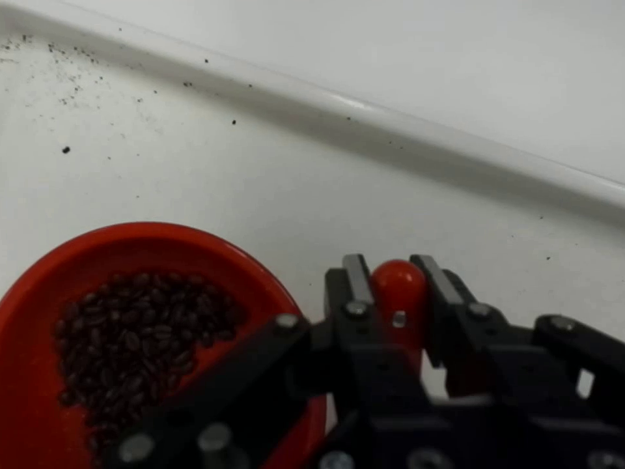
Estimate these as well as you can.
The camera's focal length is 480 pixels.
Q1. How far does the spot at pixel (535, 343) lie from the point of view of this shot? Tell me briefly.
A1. About 123 mm from the camera.

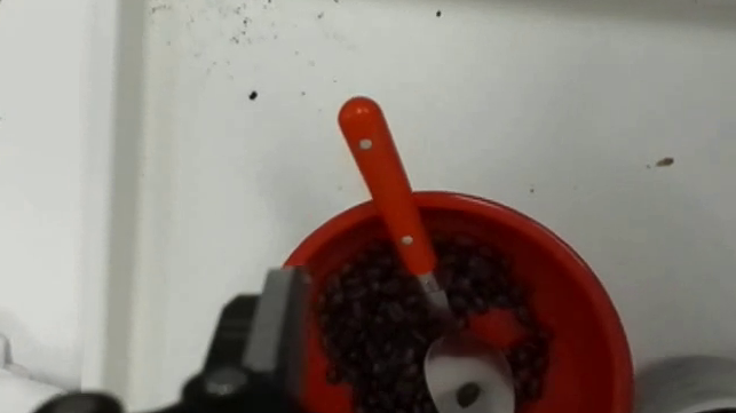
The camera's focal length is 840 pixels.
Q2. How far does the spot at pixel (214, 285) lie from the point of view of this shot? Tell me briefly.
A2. About 438 mm from the camera.

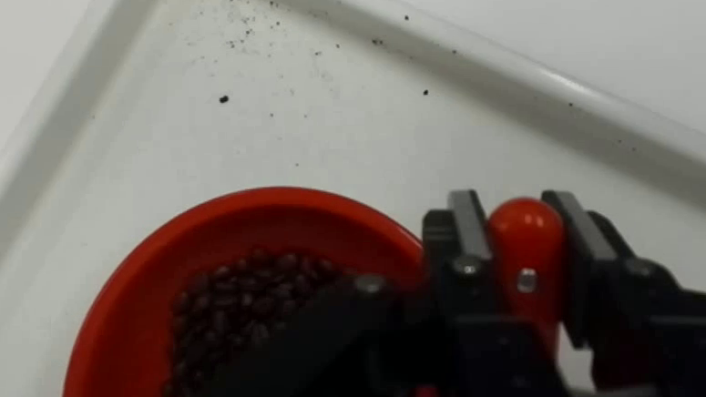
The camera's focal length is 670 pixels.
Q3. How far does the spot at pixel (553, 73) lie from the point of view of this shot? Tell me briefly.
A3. About 280 mm from the camera.

